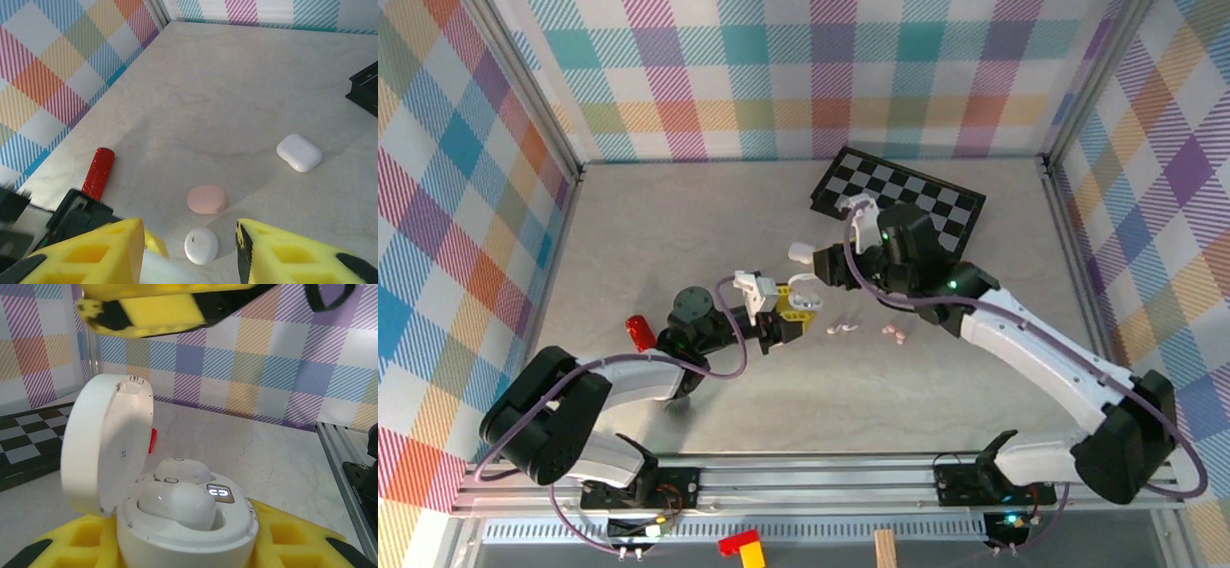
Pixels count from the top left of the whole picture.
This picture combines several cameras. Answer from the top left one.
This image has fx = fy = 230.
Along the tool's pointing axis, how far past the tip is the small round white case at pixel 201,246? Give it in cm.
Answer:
15.8 cm
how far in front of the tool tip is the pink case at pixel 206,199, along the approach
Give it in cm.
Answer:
20.9 cm
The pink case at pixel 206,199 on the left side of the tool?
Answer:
no
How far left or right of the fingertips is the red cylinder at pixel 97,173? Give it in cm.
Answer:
left 17.9 cm
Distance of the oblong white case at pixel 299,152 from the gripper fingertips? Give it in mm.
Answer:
297 mm
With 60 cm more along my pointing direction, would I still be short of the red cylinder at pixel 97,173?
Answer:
no
